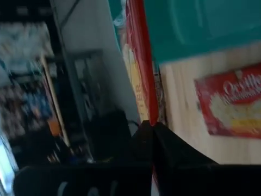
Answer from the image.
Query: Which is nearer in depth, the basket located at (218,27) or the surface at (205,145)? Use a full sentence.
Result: In the depth comparison of the basket located at (218,27) and the surface at (205,145), the closer one is the basket located at (218,27).
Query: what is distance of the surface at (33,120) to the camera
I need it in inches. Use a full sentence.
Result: The camera is separated from the surface at (33,120) by 117.5 in.
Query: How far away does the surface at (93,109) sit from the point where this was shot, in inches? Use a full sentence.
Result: From the lens, the surface at (93,109) is about 121.0 in away.
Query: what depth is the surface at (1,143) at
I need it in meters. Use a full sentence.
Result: The surface at (1,143) appears at a camera distance of 2.710 m.
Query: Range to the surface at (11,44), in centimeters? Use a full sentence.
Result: The surface at (11,44) lies at roughly 301.9 cm from the camera.
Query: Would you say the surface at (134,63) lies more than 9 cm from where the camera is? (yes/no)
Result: Yes
